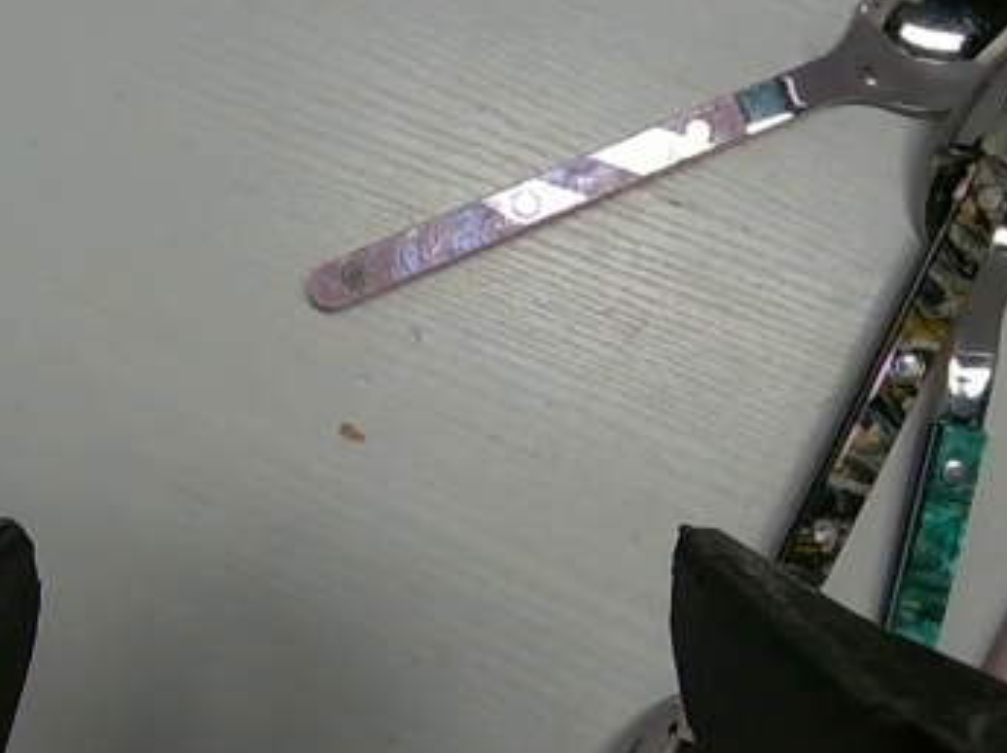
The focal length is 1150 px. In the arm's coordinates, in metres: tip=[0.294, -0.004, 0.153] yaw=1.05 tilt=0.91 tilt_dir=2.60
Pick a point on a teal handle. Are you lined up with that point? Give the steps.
Teal handle: pixel (953, 462)
Going straight down, the gripper lands at: (355, 504)
Offset right in the image ≈ 0.147 m
Offset up in the image ≈ 0.011 m
Image right, in the arm's axes = (cos(yaw), sin(yaw)) = (cos(1.05), sin(1.05)) = (0.498, 0.867)
Image up, in the arm's axes = (-sin(yaw), cos(yaw)) = (-0.867, 0.498)
Move = offset right × image right + offset up × image up = 0.147 × (0.498, 0.867) + 0.011 × (-0.867, 0.498) = (0.064, 0.133) m
Target = tip + move = (0.294, -0.004) + (0.064, 0.133) = (0.358, 0.129) m
Length of the move = √(0.064² + 0.133²) = 0.148 m
Lined up (within 0.02 m)? 0.148 ≥ 0.02, so no
